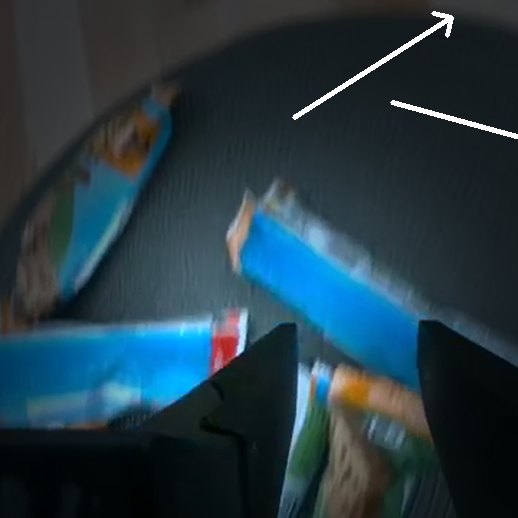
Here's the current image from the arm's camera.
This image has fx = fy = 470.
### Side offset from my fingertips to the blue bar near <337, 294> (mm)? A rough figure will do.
Left: 3 millimeters

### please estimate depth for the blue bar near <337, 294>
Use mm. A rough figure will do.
174 millimeters

